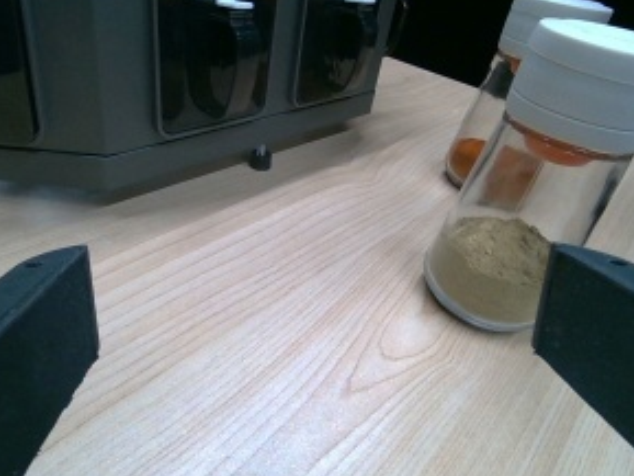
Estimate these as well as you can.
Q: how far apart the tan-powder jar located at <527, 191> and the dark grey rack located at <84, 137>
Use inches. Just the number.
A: 8.1
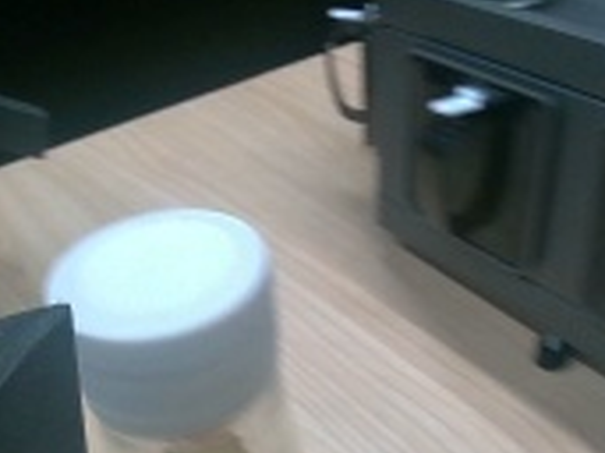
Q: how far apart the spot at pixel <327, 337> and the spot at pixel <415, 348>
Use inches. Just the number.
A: 1.7
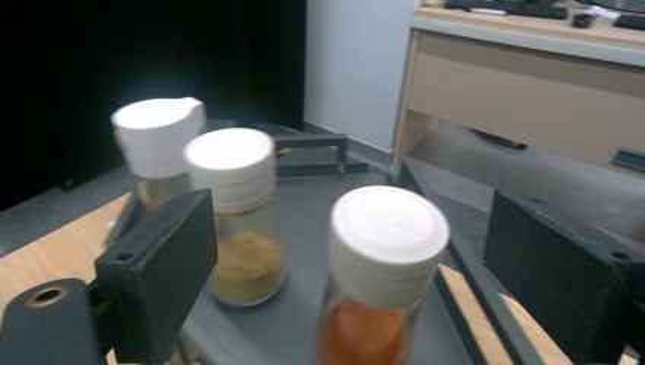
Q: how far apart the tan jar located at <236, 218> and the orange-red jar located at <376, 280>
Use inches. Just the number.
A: 4.4
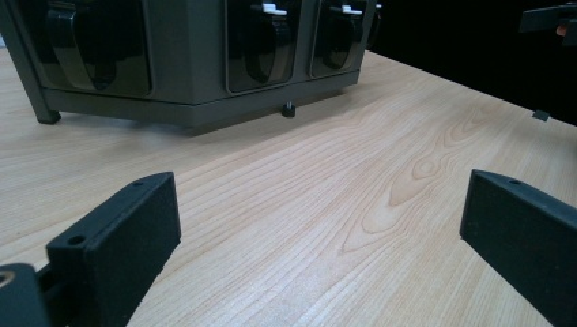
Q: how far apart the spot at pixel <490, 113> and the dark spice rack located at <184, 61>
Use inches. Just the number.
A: 17.7
